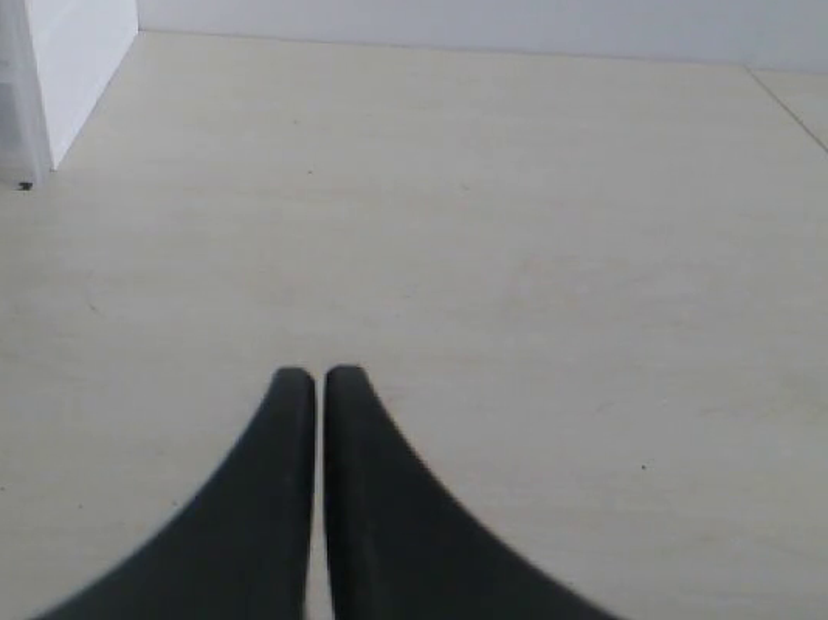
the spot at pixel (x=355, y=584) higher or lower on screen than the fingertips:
lower
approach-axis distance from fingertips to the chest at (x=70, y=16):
41.1 cm
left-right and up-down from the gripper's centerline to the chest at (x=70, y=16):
16.2 cm to the left, then 1.7 cm up
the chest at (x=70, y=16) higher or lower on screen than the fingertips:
higher
